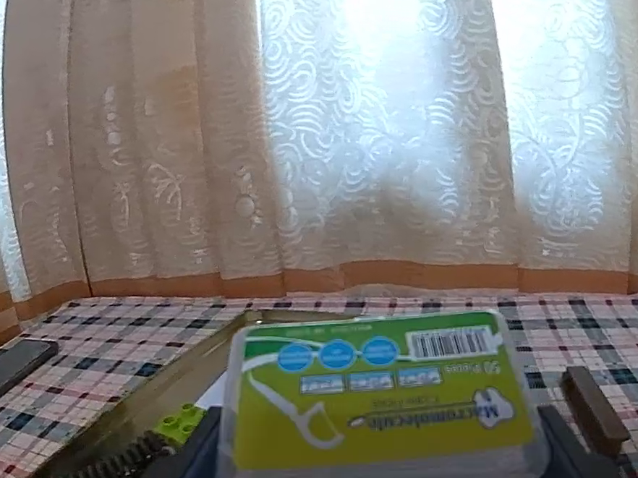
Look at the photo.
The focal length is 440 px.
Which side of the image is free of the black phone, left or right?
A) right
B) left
A) right
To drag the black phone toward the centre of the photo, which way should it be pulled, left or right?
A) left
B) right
B) right
